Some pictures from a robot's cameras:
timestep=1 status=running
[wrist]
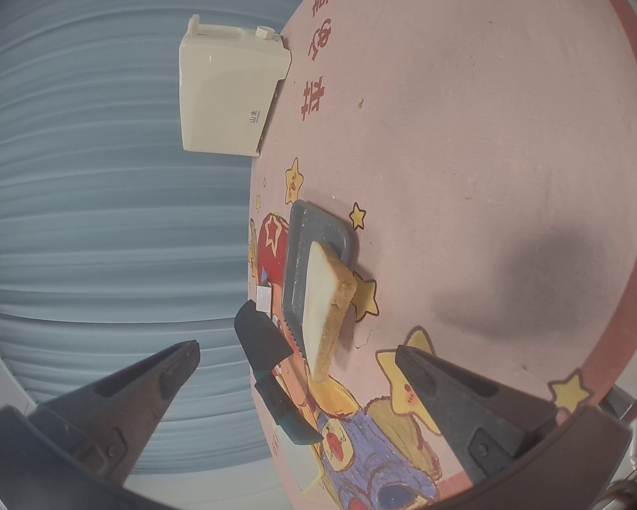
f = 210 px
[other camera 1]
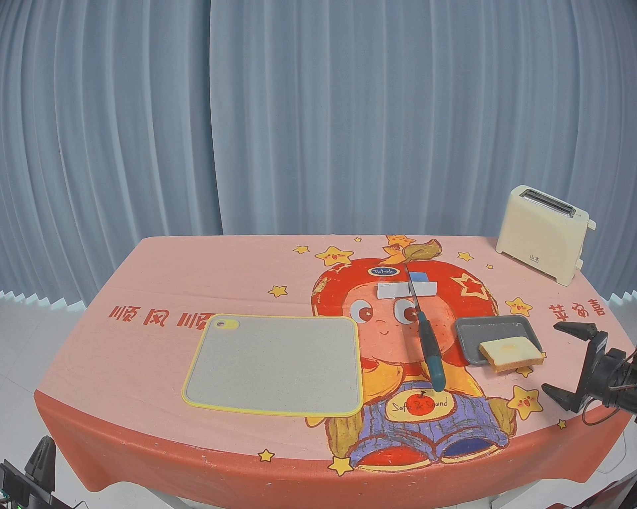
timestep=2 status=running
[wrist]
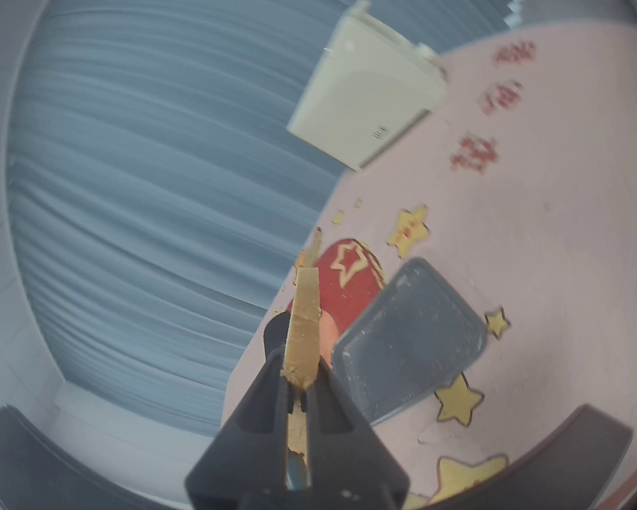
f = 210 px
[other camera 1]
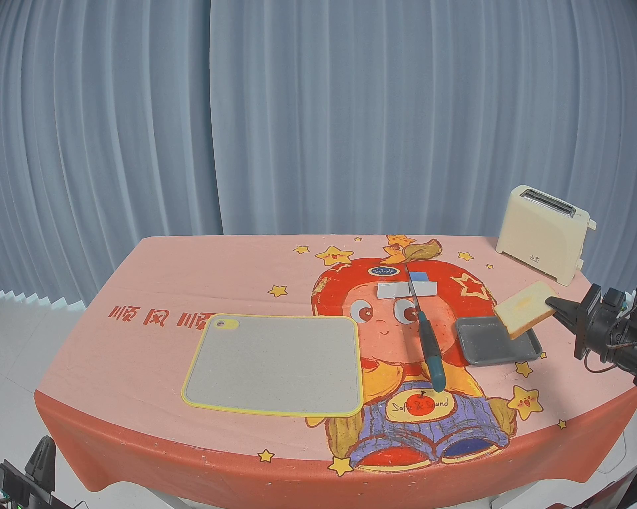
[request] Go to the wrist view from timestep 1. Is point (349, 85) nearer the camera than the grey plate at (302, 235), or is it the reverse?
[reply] Point (349, 85).
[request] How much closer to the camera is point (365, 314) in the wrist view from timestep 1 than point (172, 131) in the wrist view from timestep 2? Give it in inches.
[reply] 21.4 inches.
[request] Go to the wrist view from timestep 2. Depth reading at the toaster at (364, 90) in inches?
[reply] About 9.2 inches.
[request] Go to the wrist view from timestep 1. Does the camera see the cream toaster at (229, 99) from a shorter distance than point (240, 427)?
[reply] Yes.
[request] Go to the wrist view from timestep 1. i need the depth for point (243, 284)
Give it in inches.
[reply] About 44.3 inches.
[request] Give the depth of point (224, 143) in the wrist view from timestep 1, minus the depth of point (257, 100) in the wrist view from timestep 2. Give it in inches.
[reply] -14.7 inches.
